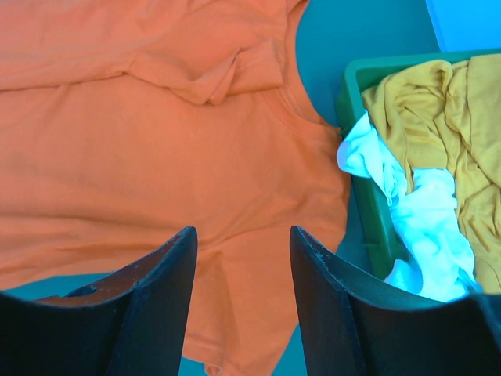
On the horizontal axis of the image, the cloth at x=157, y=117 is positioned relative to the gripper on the left.
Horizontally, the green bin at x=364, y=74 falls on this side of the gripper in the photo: right
